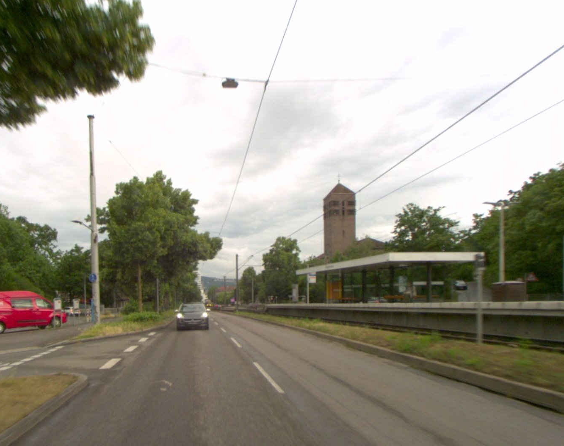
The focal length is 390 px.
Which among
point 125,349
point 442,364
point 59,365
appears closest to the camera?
point 442,364

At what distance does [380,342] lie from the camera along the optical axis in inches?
452

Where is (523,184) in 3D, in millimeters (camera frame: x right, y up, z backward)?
(23375, 3242, -47174)

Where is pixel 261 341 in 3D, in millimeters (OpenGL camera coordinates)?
(-797, -4285, -13773)

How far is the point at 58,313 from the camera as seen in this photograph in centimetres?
2010

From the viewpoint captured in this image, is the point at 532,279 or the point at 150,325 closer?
the point at 150,325

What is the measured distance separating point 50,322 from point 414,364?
19.7 metres

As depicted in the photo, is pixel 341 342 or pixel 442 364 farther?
pixel 341 342

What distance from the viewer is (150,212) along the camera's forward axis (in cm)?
2290

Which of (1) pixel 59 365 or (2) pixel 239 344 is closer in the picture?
(1) pixel 59 365

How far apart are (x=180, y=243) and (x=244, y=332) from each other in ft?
54.0

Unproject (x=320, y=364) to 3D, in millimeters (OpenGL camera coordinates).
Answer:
(879, -3375, -9261)

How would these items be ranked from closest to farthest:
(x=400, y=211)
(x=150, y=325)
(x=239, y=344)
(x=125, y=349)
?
(x=125, y=349) < (x=239, y=344) < (x=150, y=325) < (x=400, y=211)

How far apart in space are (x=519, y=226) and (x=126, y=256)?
35067mm

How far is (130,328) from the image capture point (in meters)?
17.3

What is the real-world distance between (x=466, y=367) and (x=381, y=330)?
8404 mm

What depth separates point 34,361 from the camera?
9.60 m

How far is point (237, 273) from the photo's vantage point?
48.0 metres

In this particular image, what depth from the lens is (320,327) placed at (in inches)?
639

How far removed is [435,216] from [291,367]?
59.5 metres

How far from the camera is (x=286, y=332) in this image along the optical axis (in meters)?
17.4

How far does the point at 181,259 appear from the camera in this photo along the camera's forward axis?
31380 mm

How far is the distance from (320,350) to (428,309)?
7067mm
